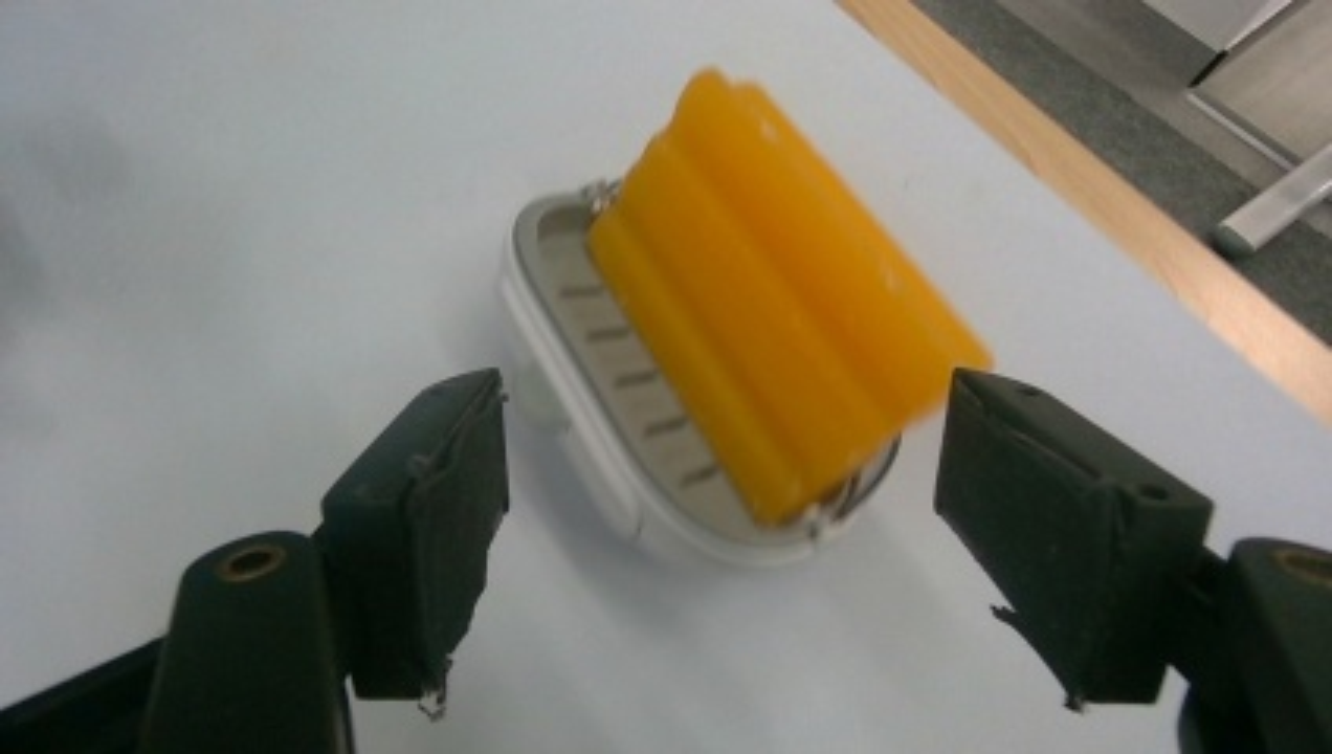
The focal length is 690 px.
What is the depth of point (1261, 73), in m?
1.382
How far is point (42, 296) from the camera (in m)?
0.236
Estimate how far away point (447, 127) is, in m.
0.284
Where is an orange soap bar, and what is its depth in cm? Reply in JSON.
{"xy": [805, 337], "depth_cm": 17.2}
